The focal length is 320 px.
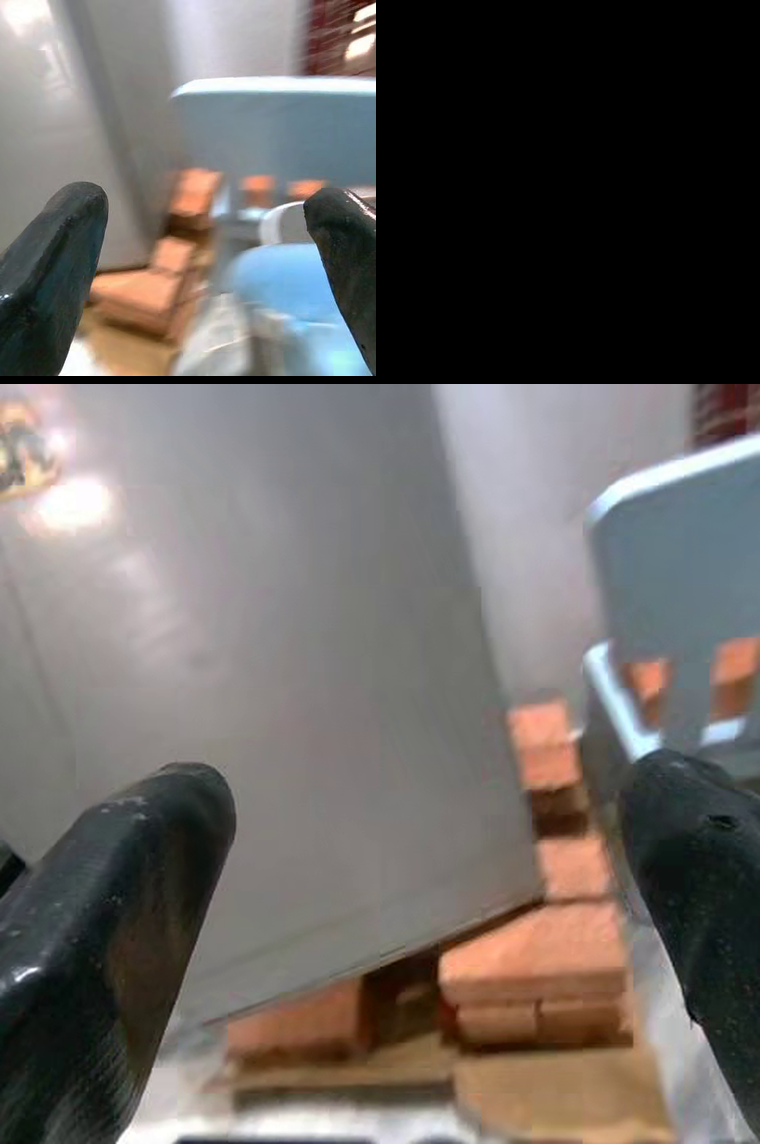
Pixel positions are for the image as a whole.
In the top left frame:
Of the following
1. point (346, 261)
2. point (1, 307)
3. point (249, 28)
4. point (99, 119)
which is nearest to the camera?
point (1, 307)

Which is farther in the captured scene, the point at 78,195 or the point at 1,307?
the point at 78,195

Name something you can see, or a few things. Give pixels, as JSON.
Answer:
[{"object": "blue chair", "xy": [301, 126]}]

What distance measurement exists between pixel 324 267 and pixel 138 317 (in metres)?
0.769

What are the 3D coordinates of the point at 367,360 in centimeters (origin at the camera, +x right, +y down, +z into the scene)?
(4.2, 4.0, 7.3)

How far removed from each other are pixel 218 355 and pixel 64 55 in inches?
29.59

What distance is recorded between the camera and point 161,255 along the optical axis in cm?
79.2

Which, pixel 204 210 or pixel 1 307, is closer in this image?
pixel 1 307

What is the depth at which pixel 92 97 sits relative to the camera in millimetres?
446

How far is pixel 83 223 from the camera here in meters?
0.079

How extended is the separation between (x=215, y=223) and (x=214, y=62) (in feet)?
1.415

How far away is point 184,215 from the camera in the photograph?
88.1cm

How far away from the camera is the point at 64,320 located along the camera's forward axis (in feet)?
0.232

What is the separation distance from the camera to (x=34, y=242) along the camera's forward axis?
65mm

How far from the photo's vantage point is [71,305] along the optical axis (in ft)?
0.245

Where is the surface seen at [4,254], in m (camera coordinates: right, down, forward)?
(-0.038, 0.014, 0.064)

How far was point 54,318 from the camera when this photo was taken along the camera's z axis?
6.6 cm

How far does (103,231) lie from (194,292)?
2.582 feet
